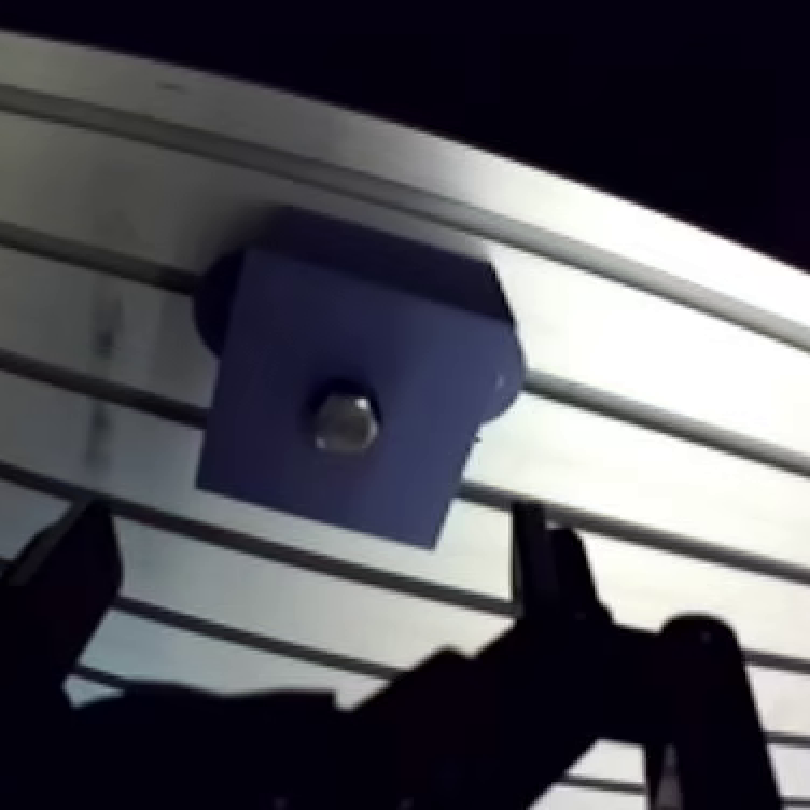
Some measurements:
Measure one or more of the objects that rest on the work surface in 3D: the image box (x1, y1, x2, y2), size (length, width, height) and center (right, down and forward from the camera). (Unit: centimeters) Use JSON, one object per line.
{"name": "blue box", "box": [196, 211, 523, 547], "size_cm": [11.0, 7.6, 7.1], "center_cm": [-1.5, -1.5, 25.9]}

